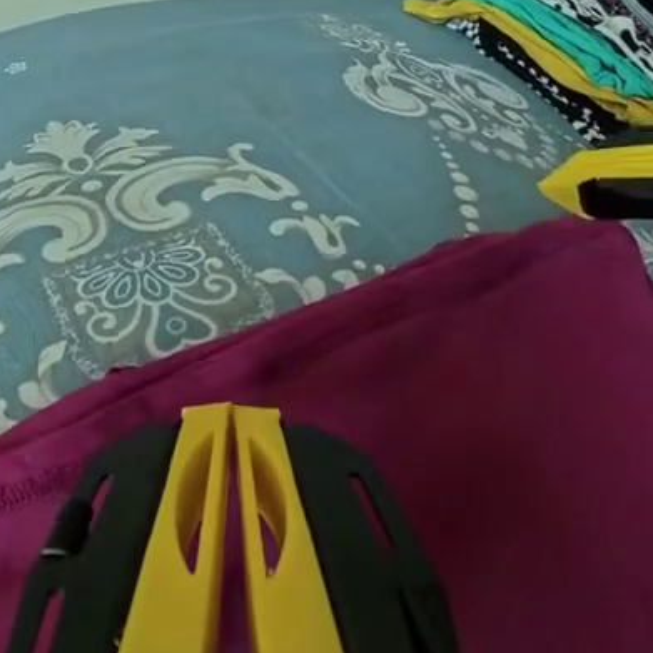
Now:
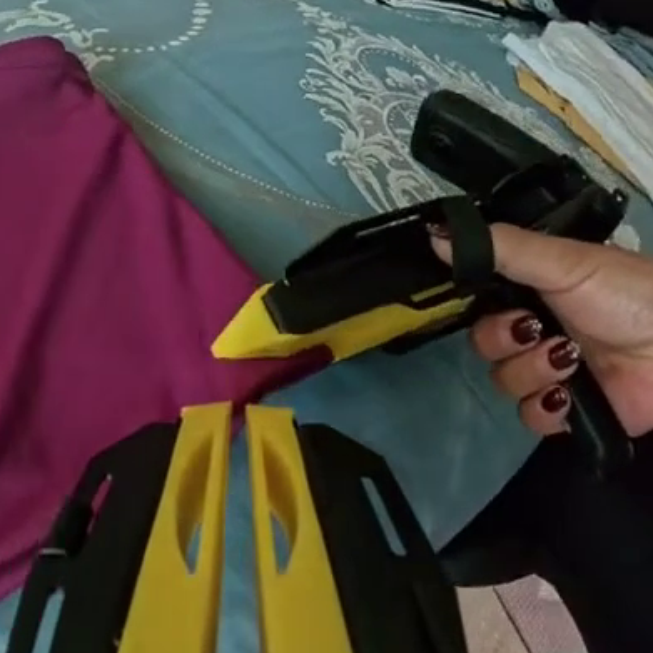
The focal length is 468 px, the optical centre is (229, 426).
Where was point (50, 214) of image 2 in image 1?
out of view
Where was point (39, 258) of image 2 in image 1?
out of view
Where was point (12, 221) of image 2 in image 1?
out of view
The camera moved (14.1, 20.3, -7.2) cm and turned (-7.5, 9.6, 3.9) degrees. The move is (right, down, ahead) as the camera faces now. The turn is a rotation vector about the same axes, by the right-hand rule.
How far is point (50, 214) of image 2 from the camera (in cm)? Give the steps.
Same point in image 1: out of view, so can't triangulate
Estimated depth ≈ 25.1 cm
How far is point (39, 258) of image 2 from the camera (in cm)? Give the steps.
Same point in image 1: out of view, so can't triangulate
Estimated depth ≈ 24.1 cm
